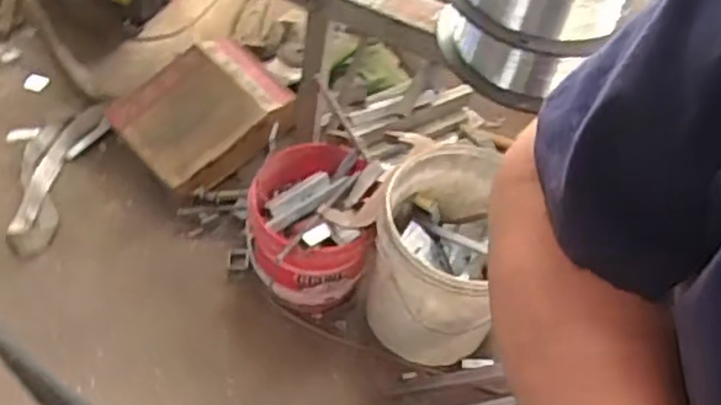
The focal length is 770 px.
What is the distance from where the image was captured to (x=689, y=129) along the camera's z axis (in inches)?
11.60

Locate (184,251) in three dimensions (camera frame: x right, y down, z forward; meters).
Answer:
(-0.395, 0.110, 1.708)

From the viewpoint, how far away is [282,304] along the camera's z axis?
5.534 feet

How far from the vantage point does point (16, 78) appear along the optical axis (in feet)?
7.328

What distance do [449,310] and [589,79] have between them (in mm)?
1113

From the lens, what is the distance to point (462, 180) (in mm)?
1578

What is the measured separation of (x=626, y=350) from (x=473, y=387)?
3.671ft

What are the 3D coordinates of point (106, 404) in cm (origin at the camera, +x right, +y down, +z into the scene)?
(-49.4, 39.3, 146.8)

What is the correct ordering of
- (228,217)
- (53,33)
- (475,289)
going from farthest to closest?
(53,33) > (228,217) > (475,289)

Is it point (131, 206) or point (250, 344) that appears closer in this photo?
point (250, 344)

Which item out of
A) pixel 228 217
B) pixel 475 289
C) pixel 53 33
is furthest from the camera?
pixel 53 33

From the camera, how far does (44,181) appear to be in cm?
181.5

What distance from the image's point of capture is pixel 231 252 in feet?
5.575

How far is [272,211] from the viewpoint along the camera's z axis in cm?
153.2

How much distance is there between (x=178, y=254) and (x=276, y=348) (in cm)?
31.8

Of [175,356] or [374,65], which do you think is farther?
[374,65]

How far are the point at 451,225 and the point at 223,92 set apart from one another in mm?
680

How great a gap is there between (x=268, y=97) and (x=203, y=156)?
8.41 inches

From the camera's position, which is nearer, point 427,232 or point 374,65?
point 427,232

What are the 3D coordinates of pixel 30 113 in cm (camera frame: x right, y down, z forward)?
(-83.6, -22.5, 191.7)

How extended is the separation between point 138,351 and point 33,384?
2.397 ft

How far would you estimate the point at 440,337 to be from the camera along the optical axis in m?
1.515

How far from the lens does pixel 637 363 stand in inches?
12.87
